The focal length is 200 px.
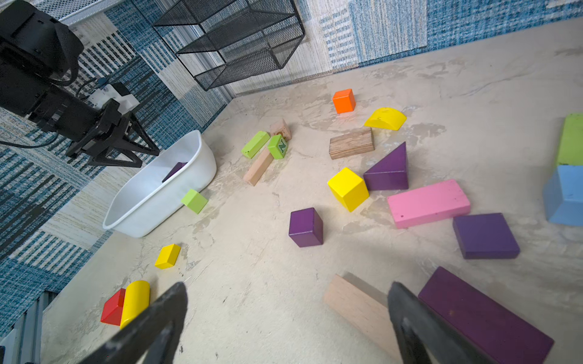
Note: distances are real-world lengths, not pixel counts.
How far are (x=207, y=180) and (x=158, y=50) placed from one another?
0.475m

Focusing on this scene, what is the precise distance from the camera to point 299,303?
20.5cm

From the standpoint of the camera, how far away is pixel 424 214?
186mm

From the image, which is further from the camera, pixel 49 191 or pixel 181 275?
pixel 49 191

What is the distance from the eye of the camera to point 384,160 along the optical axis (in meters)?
0.223

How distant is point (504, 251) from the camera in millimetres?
146

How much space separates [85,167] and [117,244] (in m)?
0.224

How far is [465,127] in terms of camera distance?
235 mm

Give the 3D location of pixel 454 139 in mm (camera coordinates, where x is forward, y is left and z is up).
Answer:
(232, -189, 44)

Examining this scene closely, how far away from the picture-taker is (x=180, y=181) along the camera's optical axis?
15.45 inches

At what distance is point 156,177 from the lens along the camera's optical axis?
20.48 inches

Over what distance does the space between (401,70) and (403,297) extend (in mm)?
386

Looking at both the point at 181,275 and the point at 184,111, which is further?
the point at 184,111

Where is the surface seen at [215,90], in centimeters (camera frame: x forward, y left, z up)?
(76.7, 27.1, 31.6)

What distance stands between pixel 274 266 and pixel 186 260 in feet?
0.554

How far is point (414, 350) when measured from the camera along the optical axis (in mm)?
80

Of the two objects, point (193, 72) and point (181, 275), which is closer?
point (181, 275)

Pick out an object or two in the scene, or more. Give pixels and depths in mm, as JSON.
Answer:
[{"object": "long bar", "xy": [483, 318], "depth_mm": 131}, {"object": "wedge", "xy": [387, 172], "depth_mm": 213}, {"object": "flat block", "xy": [485, 235], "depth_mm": 156}, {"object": "pink bar", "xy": [427, 203], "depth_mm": 189}, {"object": "cube", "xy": [306, 226], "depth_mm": 218}]
